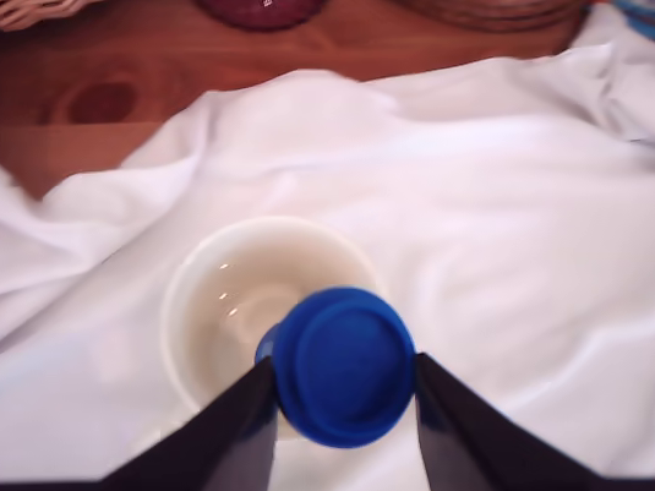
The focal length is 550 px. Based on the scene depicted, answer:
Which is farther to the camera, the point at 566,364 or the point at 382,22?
the point at 382,22

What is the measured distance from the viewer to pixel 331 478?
0.870ft

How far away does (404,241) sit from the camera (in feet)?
1.03

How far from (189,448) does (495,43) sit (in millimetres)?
358

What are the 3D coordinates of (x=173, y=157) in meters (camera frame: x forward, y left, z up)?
(0.306, 0.085, 0.049)

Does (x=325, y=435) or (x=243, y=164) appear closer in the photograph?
(x=325, y=435)

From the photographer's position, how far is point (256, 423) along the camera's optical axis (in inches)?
4.20

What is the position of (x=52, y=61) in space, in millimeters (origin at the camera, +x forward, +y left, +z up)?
(336, 167, 112)

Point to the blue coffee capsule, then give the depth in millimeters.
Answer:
(343, 364), 116 millimeters

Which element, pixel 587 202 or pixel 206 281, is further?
pixel 587 202

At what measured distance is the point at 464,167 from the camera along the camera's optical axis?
332mm

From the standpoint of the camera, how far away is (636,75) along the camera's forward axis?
349mm

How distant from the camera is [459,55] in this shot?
0.37 meters

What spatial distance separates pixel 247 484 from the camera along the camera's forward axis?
0.10 m

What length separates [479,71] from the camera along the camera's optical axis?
35.7 cm

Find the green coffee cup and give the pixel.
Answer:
(245, 299)

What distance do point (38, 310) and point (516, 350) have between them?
0.802ft

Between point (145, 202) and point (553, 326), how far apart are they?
22.9 cm

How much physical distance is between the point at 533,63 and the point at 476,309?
0.17 metres
